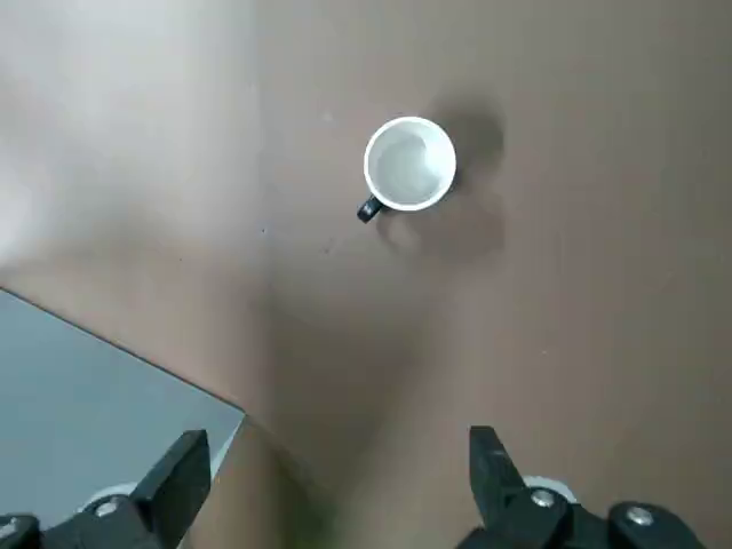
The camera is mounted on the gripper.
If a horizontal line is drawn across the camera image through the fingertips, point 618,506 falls below it.
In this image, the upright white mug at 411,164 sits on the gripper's right.
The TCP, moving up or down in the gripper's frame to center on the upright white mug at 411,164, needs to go 14.6 centimeters up.
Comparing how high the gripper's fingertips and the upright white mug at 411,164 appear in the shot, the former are lower.
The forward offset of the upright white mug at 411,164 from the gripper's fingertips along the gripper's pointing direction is 40.1 centimeters.
